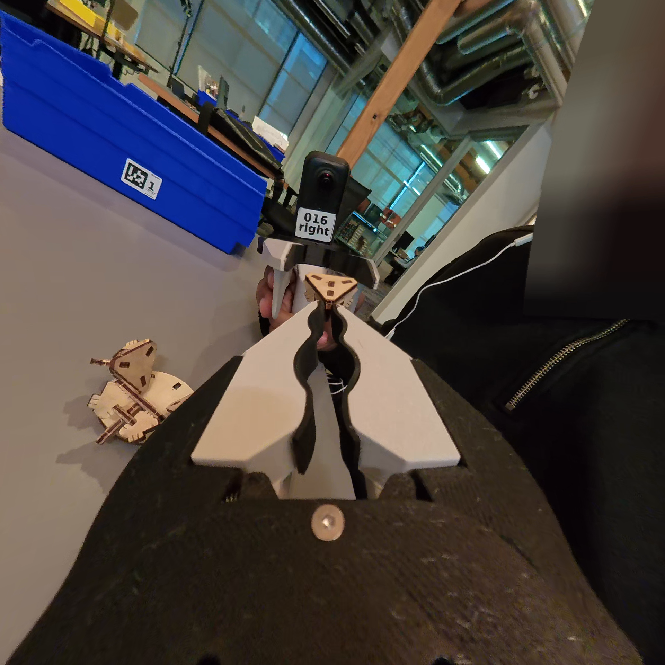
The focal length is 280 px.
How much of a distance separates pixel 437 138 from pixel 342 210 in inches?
154.61

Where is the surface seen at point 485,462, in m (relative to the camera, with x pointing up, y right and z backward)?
(-0.030, 0.035, -0.064)

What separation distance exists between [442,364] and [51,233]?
0.36 m

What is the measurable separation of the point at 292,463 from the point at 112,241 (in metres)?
0.31

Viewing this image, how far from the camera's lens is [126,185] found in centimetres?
35.5

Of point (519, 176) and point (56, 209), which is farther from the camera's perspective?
point (519, 176)

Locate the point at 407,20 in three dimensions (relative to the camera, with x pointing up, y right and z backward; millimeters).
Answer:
(3183, 761, -2844)

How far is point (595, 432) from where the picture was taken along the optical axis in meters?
0.17

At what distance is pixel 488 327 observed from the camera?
0.871 feet

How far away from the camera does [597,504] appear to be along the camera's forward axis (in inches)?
6.21

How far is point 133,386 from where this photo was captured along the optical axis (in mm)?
157

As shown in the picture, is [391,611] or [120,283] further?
[120,283]

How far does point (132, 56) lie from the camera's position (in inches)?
117.49

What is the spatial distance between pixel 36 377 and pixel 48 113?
347 mm

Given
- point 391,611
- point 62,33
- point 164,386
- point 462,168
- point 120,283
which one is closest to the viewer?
point 391,611

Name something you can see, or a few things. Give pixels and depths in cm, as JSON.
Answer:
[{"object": "blue bin", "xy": [126, 144], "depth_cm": 33.0}, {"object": "partly built wooden assembly", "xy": [135, 396], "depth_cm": 13.6}, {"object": "grey table", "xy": [90, 287], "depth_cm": 21.2}]

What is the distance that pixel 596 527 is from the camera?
0.15m

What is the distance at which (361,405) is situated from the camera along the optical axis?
7.8 cm
